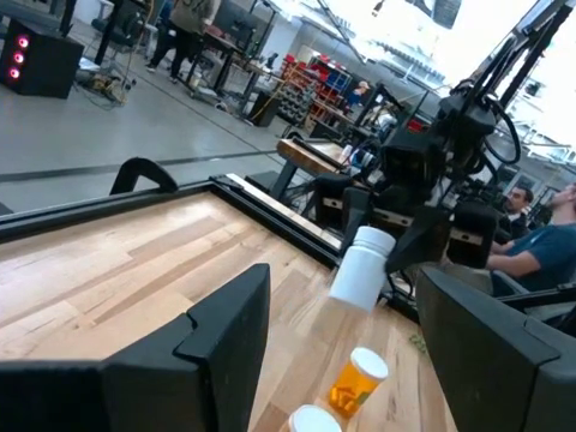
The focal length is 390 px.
**Taking depth into account, what's the distance between pixel <412, 53> and pixel <0, 132> (feet)?**
approx. 14.4 feet

**Who's closer to the camera, pixel <412, 53> or pixel <217, 389>?**
pixel <217, 389>

**What's the camera's distance to pixel <316, 334> (feet)?**
approx. 1.8 feet

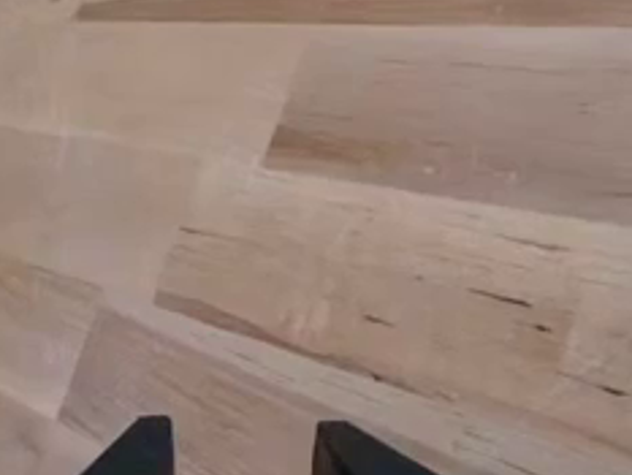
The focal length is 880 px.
**Taking depth into account, what's the distance between pixel <85, 291> and pixel <240, 337> (feet)?**
approx. 0.2 feet

**Who's closer to the camera, pixel <80, 17> or pixel <196, 451>?**
pixel <196, 451>

**What's the camera's distance to pixel <240, 337> (feet)?**
approx. 0.8 feet

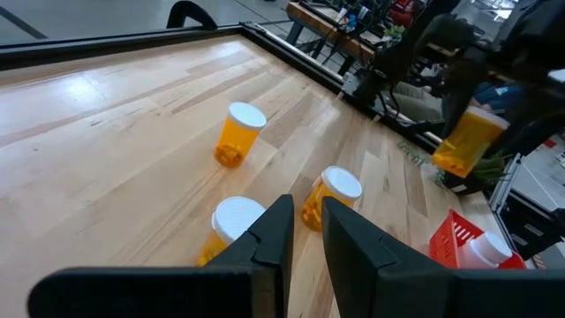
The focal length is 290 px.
**Taking depth into account, what's the distance between pixel <120, 198> and pixel <126, 95> (feet)?**
approx. 0.6 feet

**Who's closer to the camera, pixel <357, 98> or pixel <218, 187>?**
pixel <218, 187>

**What's the camera's distance to pixel <291, 80> (feet)?**
approx. 2.2 feet

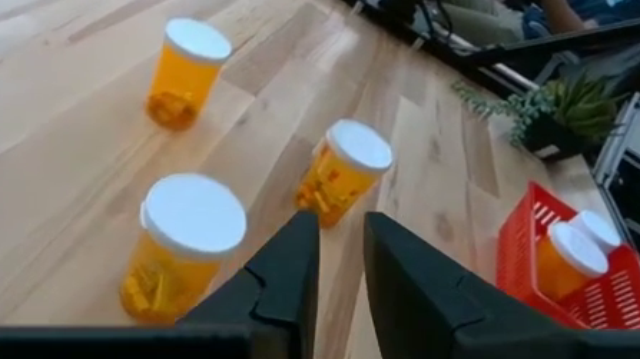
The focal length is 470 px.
**Taking depth into account, what's the distance between pixel <587, 33> and pixel <487, 293> (feet)?**
approx. 2.4 feet

**Who's closer to the camera, pixel <229, 83> or pixel <487, 293>?**
pixel <487, 293>

**What's the camera's distance to pixel <421, 116> (feet)?**
approx. 1.8 feet

